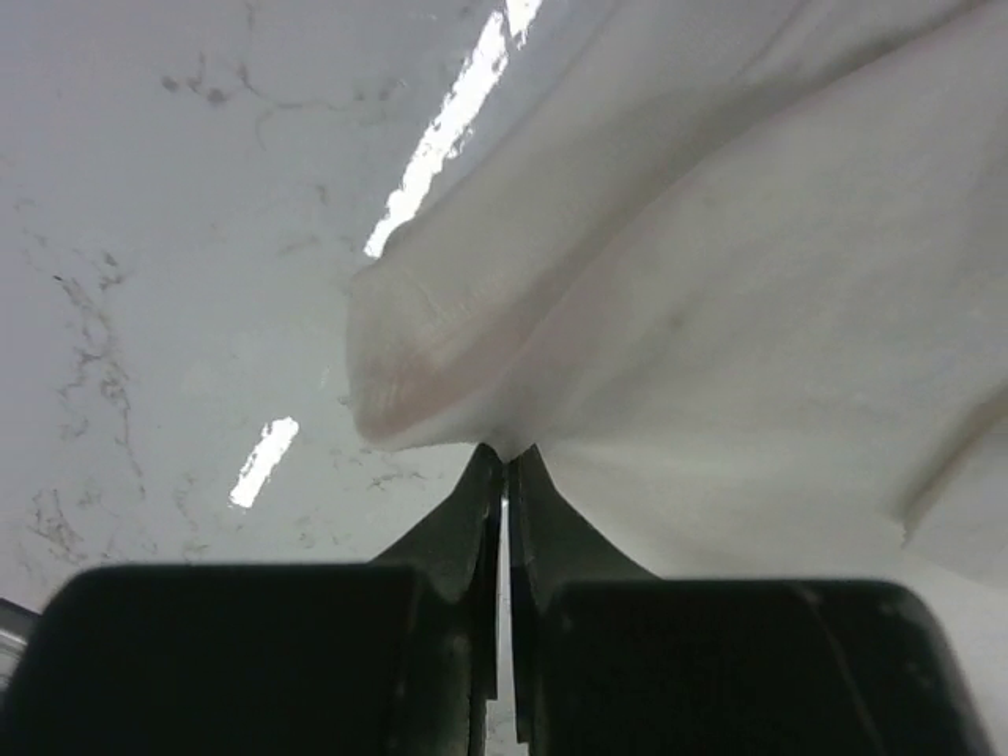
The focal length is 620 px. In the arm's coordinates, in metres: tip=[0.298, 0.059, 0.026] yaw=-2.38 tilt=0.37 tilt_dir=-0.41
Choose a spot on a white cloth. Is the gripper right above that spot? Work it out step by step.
White cloth: at (715, 284)
Where the gripper would land: (512, 431)
Offset right in the image ≈ 0.044 m
Offset up in the image ≈ 0.043 m
Image right, in the arm's axes = (cos(yaw), sin(yaw)) = (cos(-2.38), sin(-2.38)) = (-0.724, -0.690)
Image up, in the arm's axes = (-sin(yaw), cos(yaw)) = (0.690, -0.724)
Move = offset right × image right + offset up × image up = 0.044 × (-0.724, -0.690) + 0.043 × (0.690, -0.724) = (-0.002, -0.061) m
New position = tip + move = (0.298, 0.059) + (-0.002, -0.061) = (0.296, -0.002) m
Distance to move = √((-0.002)² + (-0.061)²) = 0.061 m
Lined up (within 0.02 m)? 0.061 ≥ 0.02, so no
